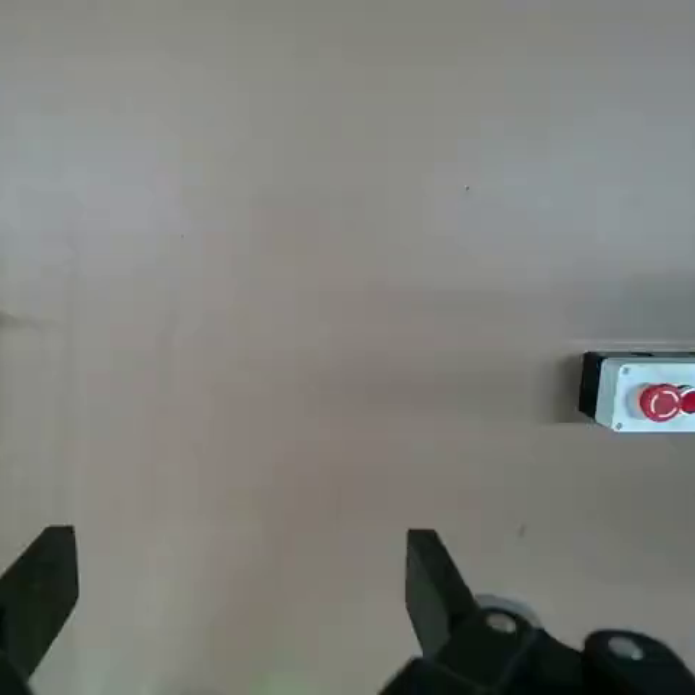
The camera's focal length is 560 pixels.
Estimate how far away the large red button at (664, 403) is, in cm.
53.2
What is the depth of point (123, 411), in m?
0.629
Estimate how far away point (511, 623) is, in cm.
9.4
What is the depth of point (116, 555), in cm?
66.4
